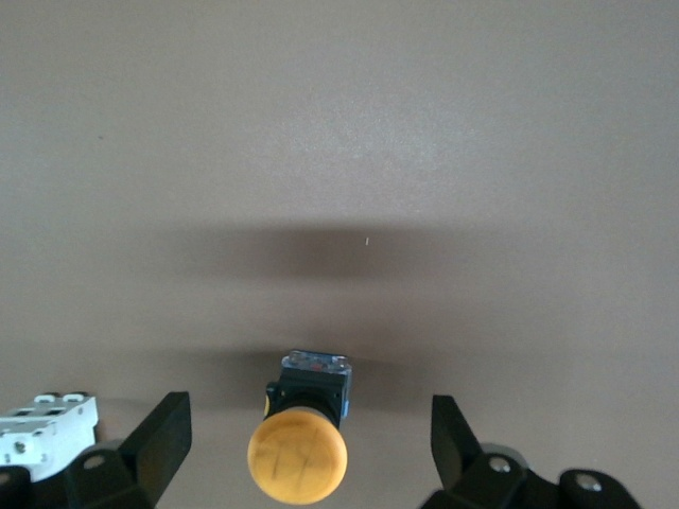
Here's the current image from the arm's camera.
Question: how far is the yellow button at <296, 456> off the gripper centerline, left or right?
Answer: left 0.7 centimetres

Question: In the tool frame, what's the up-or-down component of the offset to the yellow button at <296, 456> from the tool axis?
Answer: down 1.7 centimetres

